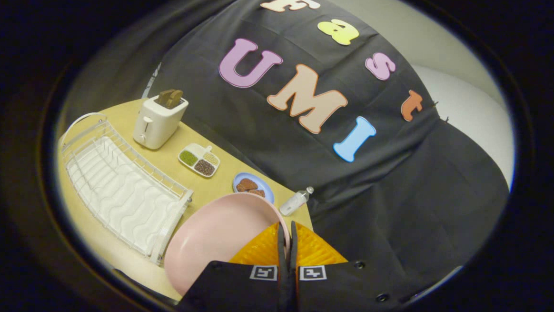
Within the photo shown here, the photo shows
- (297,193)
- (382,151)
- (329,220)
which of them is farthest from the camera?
(329,220)

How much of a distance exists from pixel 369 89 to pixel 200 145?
99.9 centimetres

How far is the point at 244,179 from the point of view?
0.679 metres

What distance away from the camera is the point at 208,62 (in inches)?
26.16

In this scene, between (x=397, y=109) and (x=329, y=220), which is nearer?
(x=397, y=109)

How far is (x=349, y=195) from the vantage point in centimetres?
99.3

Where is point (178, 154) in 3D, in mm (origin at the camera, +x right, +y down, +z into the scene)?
(-393, -13, 535)

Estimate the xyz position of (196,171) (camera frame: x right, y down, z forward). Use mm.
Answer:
(-306, 64, 535)

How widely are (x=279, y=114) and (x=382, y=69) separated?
78.1 cm

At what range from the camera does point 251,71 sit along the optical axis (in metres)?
0.712

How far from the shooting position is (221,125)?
0.833m

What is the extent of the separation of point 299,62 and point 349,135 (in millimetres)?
570

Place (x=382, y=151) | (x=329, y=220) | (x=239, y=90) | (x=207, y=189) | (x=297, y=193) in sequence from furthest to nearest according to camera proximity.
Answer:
(x=329, y=220) → (x=382, y=151) → (x=239, y=90) → (x=297, y=193) → (x=207, y=189)

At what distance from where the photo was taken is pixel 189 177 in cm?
50.2

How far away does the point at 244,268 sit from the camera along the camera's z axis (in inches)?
2.35

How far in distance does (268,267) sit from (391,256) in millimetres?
1143

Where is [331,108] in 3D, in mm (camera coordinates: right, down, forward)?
(299, -309, 799)

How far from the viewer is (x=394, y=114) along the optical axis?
0.799 metres

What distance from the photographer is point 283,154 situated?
0.906 meters

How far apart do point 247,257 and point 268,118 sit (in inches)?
31.63

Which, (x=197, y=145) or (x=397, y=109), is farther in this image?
(x=397, y=109)

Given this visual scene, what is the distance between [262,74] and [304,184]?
785mm

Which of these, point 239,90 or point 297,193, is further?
point 239,90
